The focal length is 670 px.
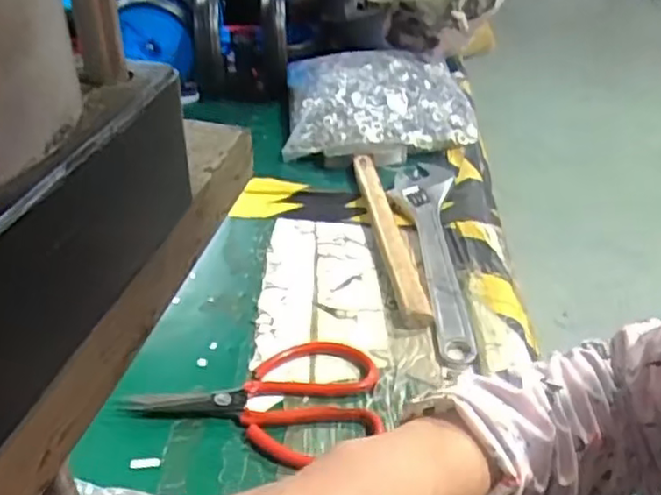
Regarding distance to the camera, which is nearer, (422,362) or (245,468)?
(245,468)

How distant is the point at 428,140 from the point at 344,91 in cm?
12.5

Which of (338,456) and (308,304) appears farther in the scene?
(308,304)

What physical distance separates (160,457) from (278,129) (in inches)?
19.55

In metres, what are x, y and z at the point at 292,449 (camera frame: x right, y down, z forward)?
(-0.027, 0.143, 0.465)

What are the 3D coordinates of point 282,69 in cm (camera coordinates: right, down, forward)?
(-6.7, -25.0, 94.6)

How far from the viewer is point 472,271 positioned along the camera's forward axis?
2.010 feet

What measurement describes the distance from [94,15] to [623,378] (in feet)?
1.094

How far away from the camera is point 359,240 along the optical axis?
0.675 meters

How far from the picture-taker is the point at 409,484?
0.985 feet

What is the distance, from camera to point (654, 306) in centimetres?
158.8

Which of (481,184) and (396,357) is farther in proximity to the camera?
(481,184)

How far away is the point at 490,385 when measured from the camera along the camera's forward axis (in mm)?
358

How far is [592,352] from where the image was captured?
37.4 cm

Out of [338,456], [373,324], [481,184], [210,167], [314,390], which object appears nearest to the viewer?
[210,167]

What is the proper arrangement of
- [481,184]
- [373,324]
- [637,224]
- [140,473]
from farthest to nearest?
[637,224] → [481,184] → [373,324] → [140,473]

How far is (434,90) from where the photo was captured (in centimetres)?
85.3

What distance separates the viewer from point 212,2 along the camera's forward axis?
2.869 ft

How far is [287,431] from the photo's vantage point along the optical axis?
1.567 feet

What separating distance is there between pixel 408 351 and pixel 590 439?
0.212 meters

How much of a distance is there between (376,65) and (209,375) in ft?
1.673

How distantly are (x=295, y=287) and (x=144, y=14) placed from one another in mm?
485

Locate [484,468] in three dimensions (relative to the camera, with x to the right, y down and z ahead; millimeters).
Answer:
(74, 106, 318)
